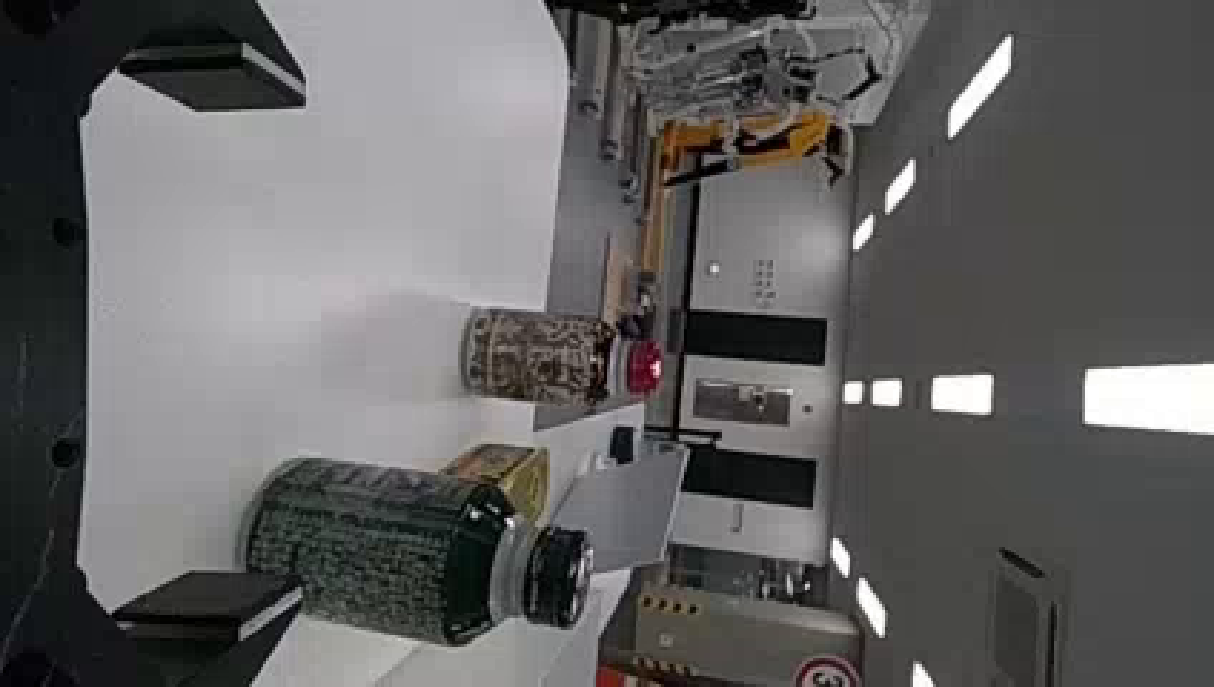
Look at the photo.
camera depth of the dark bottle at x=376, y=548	0.232 metres
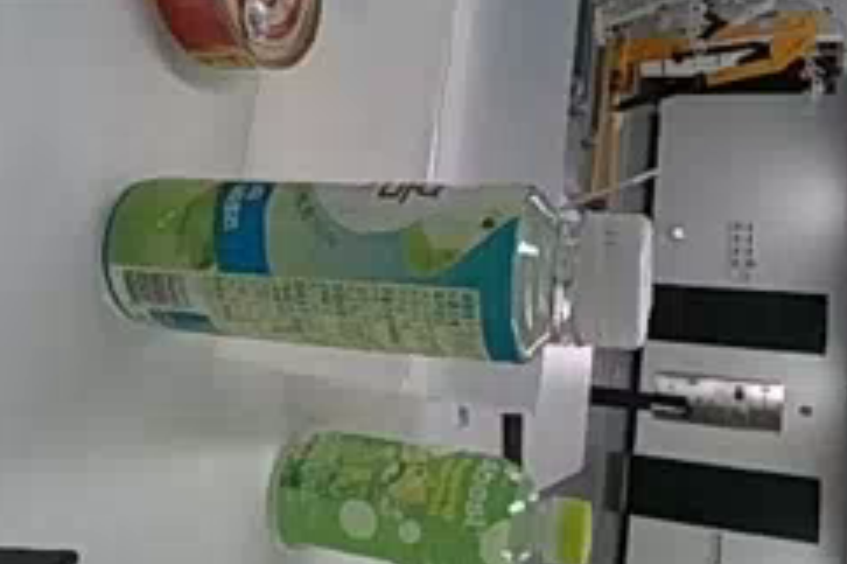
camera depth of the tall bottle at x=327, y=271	0.240 metres
